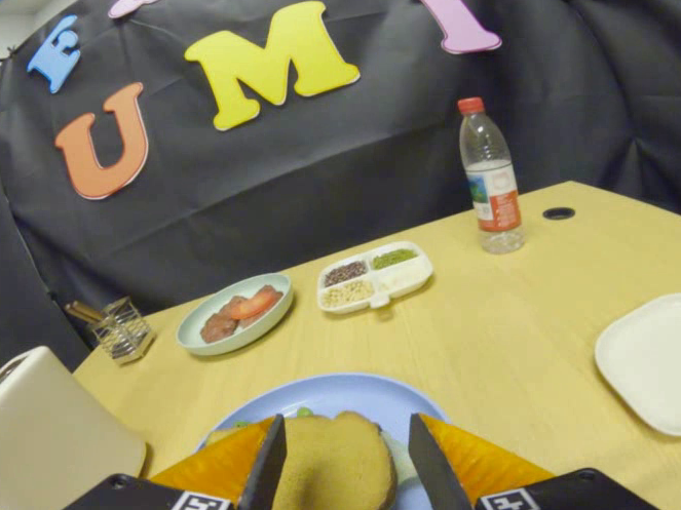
**Question:** whats closer to the camera the tabletop at (511, 350) or pixel (438, 352)
Return JSON.
**Answer:** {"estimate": "tabletop at (511, 350)"}

**Question:** Camera-to-blue plate at (346, 392) range (centimetres)? Return JSON.
**Answer:** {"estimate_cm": 24.0}

**Question:** Identify whichever of pixel (384, 354) and pixel (407, 136) lies farther from the camera. Return JSON.
**Answer:** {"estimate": "pixel (407, 136)"}

**Question:** Can you estimate how far pixel (585, 276) is from the tabletop at (511, 350) (centimetres)? Return JSON.
**Answer:** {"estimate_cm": 14.9}

